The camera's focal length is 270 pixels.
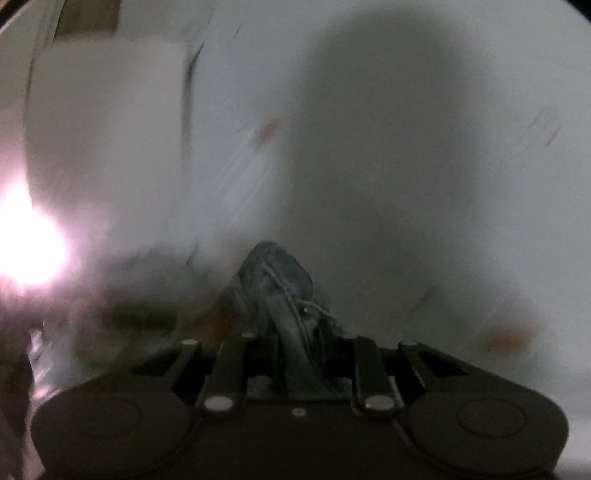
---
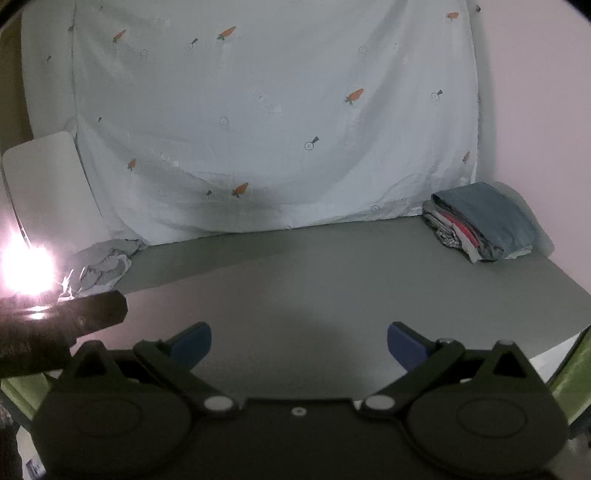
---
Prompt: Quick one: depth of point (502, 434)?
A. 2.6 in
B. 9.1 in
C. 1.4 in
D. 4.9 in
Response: C

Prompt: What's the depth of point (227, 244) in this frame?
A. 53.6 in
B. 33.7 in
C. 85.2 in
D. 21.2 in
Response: B

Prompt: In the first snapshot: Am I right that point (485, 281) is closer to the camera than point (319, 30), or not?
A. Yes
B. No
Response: A

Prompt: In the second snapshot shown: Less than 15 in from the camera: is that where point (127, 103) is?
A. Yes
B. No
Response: B

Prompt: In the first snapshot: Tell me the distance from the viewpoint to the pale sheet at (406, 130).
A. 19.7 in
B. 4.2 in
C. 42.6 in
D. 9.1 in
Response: D

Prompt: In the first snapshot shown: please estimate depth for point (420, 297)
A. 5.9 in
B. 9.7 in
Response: B

